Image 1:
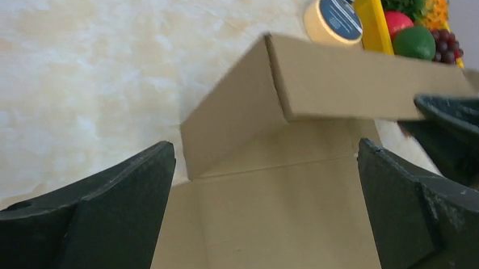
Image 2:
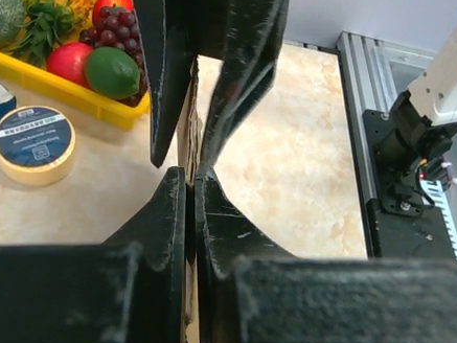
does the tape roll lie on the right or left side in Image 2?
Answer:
left
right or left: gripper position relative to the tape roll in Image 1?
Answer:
left
